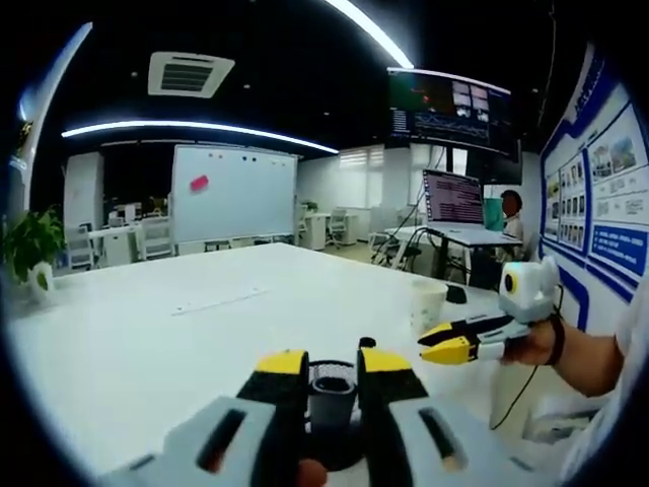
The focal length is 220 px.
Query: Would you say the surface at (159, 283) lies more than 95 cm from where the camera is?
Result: no
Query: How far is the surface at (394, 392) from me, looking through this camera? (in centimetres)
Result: ~6.3 cm
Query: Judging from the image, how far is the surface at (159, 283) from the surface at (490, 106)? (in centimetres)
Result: ~144.7 cm
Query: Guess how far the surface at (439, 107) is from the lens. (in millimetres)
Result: ~645 mm
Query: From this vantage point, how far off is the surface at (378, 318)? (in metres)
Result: ~0.451 m
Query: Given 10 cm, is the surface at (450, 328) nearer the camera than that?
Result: no
